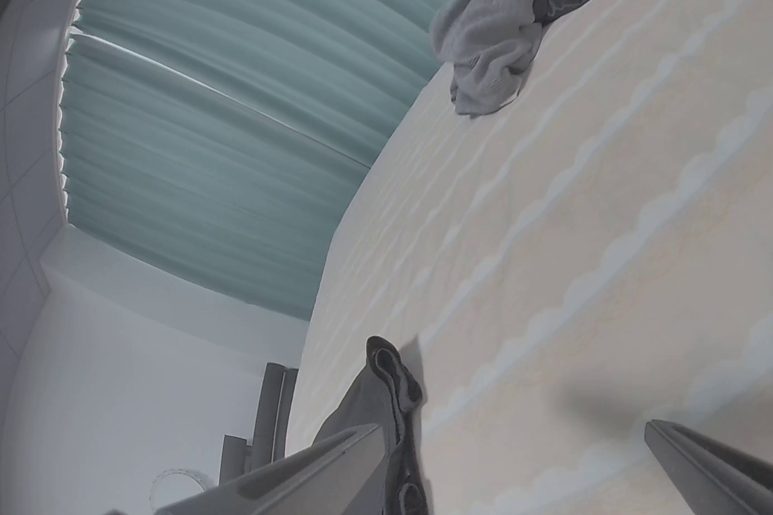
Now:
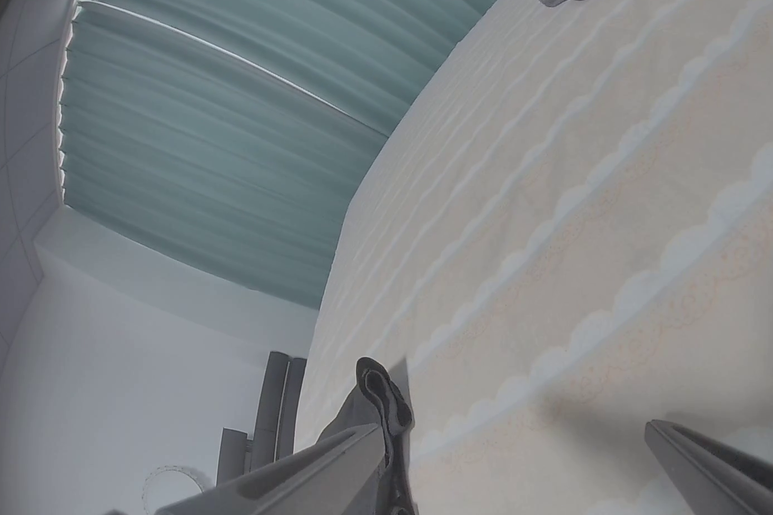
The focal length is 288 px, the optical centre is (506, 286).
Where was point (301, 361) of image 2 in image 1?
[294, 371]
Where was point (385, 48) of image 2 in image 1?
[359, 83]
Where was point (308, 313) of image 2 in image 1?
[300, 324]
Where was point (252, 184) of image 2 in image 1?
[243, 209]
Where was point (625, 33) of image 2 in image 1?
[458, 203]
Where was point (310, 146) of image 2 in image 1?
[294, 175]
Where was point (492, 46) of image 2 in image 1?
[424, 127]
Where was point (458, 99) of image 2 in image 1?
[393, 184]
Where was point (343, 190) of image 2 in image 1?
[328, 214]
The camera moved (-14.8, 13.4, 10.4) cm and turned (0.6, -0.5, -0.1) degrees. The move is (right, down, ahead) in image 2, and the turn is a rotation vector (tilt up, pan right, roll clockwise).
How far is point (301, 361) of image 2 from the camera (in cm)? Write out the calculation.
Same point in image 1: (294, 371)
Lens distortion: too large to triangulate
Estimated depth ≈ 187.5 cm
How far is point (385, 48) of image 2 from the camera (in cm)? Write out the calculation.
Same point in image 1: (359, 83)
Lens distortion: too large to triangulate
Estimated depth ≈ 107.9 cm
